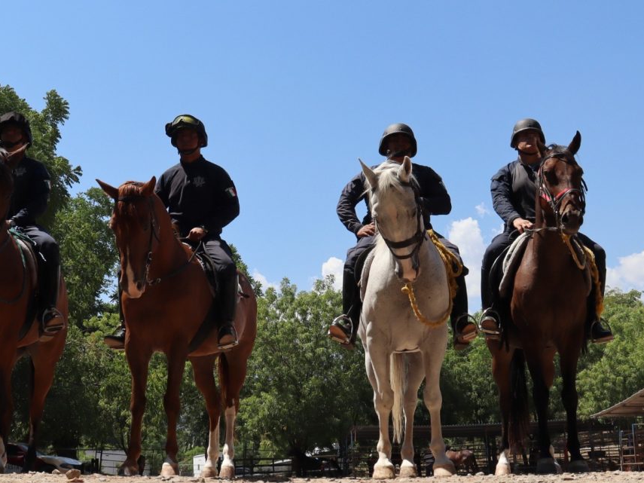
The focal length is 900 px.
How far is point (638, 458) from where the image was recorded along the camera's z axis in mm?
41093

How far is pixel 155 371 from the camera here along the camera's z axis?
39220 millimetres

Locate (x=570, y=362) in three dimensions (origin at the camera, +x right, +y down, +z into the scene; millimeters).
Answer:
(2809, 1372, 10280)

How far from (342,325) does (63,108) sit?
30017 mm

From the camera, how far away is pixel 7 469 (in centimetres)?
2403

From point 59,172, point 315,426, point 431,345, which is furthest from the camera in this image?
point 315,426

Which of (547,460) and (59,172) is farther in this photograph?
(59,172)

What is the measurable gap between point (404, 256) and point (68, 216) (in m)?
32.1

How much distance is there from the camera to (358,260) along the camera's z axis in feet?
34.8

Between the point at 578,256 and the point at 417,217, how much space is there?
2.33m

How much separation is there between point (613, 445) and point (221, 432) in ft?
79.2

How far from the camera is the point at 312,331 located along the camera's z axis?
4496cm

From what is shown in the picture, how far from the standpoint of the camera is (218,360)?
44.2ft

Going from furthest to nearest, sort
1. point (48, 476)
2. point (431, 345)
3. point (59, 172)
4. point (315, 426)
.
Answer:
point (315, 426) → point (59, 172) → point (431, 345) → point (48, 476)

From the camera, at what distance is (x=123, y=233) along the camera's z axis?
946 cm

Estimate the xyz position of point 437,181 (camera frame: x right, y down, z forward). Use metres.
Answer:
(1.42, -0.74, 11.04)

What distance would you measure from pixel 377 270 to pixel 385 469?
2.11 metres

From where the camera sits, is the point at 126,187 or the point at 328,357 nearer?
the point at 126,187

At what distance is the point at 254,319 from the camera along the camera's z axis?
1387cm

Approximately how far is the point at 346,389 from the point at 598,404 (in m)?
14.5

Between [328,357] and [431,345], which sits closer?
[431,345]

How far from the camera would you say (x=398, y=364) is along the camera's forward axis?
993cm

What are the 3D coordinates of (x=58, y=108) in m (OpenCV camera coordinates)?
(-11.19, -5.63, 37.64)
